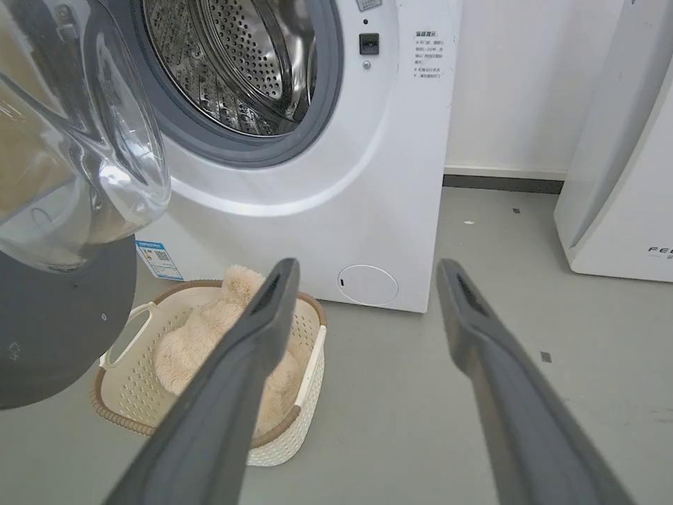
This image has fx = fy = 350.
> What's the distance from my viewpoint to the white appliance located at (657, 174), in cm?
50.8 centimeters.
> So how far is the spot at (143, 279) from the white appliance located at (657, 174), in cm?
102.7 centimeters.
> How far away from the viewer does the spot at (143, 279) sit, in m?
0.819 meters.
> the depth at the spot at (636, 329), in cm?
59.7 centimeters.
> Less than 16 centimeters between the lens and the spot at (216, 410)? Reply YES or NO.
YES.
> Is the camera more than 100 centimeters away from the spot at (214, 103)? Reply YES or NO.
NO.
